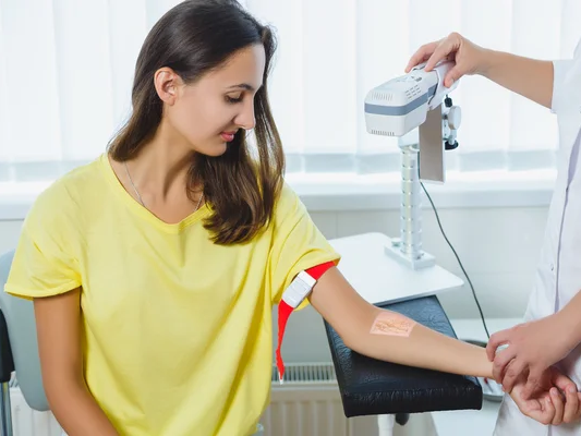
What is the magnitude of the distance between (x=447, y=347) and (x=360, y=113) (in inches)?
36.7

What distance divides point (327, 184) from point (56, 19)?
2.57 feet

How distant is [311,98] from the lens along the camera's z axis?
82.6 inches

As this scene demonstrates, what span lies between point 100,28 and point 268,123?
0.78 metres

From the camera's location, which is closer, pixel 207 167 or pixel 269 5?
pixel 207 167

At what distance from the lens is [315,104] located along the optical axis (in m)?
2.10

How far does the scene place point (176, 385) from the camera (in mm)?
1458

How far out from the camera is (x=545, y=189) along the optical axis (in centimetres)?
210

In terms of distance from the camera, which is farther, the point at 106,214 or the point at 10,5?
the point at 10,5

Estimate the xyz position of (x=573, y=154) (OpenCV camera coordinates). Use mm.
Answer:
(407, -92, 1189)

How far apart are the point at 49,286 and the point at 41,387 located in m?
0.41

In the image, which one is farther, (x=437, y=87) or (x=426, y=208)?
(x=426, y=208)

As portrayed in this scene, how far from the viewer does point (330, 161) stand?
2.15 metres

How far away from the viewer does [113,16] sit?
2033mm

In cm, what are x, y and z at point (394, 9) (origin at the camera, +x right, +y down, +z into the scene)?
(26, -51, 204)

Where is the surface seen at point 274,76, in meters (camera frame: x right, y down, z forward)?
(-0.04, -0.35, 2.09)

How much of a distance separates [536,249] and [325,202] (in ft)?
1.88

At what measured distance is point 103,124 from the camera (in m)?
2.10

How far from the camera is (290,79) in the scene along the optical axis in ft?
6.85

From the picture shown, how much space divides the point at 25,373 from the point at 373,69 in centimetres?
108

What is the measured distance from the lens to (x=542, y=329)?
3.87ft
